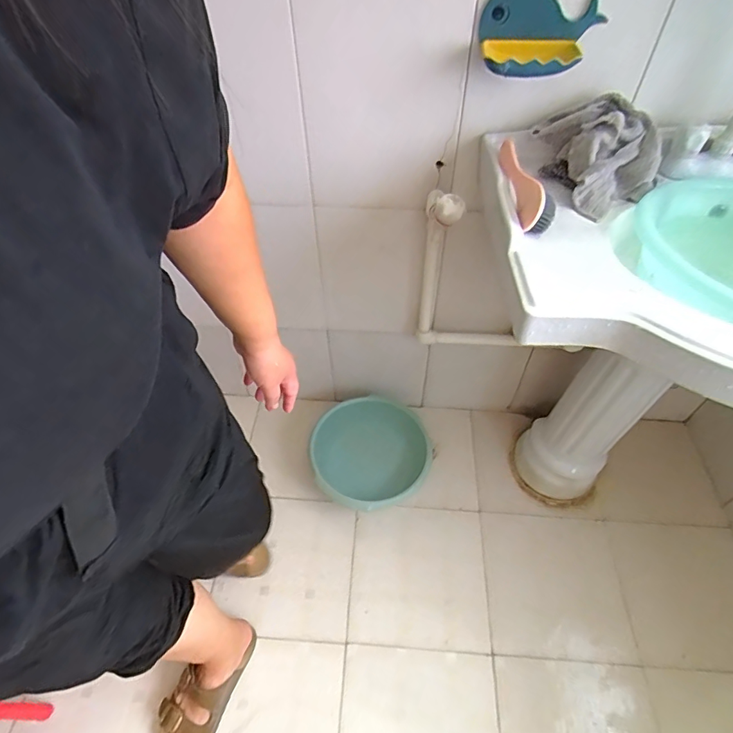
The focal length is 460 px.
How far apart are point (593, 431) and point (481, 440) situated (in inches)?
13.15

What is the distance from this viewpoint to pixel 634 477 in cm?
131.2

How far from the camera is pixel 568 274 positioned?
20.65 inches

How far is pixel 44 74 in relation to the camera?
0.518 ft

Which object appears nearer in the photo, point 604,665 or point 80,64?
point 80,64

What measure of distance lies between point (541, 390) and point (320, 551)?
67.5 centimetres

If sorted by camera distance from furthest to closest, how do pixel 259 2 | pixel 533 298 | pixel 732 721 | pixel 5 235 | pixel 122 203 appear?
pixel 732 721 → pixel 259 2 → pixel 533 298 → pixel 122 203 → pixel 5 235

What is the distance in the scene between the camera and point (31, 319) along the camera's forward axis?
168 mm

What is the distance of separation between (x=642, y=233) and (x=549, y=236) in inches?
4.19

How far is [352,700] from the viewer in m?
0.901

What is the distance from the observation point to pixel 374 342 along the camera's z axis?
111.4cm

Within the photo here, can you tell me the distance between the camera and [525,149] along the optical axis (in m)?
0.711

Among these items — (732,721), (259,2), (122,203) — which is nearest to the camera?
(122,203)

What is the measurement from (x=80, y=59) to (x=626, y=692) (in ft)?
4.009

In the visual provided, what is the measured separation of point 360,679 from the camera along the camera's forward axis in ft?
3.027

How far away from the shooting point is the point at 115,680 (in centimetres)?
88.6

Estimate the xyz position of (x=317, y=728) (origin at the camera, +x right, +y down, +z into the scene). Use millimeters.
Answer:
(-91, 683, 871)

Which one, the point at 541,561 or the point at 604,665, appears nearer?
the point at 604,665

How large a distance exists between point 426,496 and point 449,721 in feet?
1.464

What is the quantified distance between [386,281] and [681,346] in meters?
0.598

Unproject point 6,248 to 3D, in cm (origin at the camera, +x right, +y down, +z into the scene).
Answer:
(-12.1, -4.0, 15.6)

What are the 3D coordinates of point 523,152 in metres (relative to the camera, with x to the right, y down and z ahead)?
(0.242, -0.332, 0.716)
